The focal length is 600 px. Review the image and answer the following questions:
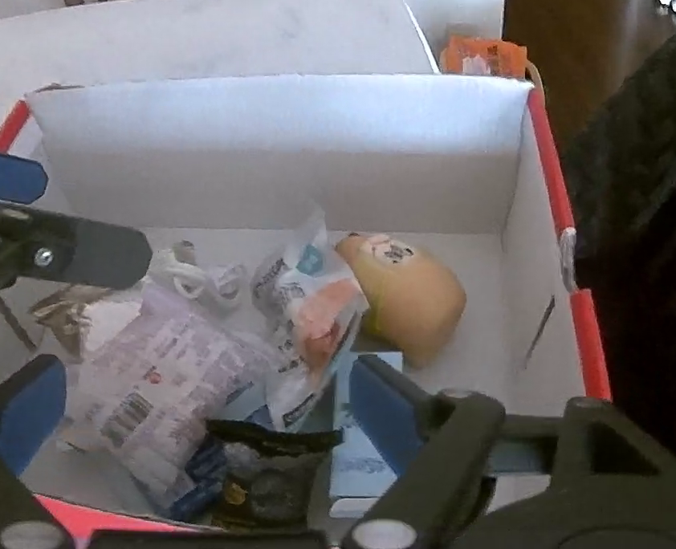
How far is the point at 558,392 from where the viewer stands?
0.709 ft

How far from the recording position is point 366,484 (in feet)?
0.763

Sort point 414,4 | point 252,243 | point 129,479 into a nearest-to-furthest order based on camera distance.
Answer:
point 129,479 < point 252,243 < point 414,4

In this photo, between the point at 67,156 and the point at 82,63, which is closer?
the point at 67,156

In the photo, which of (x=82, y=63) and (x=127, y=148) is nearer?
(x=127, y=148)

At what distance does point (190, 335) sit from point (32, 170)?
9.6 cm

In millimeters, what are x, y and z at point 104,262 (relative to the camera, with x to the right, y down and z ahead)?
(-59, -3, 144)

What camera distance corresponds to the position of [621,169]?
1.891 ft

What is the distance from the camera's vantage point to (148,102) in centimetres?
29.3

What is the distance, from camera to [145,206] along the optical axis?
1.158 feet

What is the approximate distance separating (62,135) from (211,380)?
0.579ft

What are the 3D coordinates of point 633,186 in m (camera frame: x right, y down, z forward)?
(0.307, -0.081, 0.557)

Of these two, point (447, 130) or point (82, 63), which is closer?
point (447, 130)

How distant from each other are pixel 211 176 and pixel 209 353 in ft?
0.413

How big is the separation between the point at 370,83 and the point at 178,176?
126 millimetres

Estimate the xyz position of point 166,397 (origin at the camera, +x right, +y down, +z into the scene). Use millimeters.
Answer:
(-68, 50, 231)

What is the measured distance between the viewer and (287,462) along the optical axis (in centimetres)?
22.8

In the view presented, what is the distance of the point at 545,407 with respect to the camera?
0.231 metres

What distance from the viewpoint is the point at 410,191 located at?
0.333 m

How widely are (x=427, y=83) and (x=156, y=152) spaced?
0.154m

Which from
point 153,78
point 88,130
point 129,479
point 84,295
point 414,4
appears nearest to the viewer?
point 129,479

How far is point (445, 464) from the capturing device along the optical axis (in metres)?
0.078

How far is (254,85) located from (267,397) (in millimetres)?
151
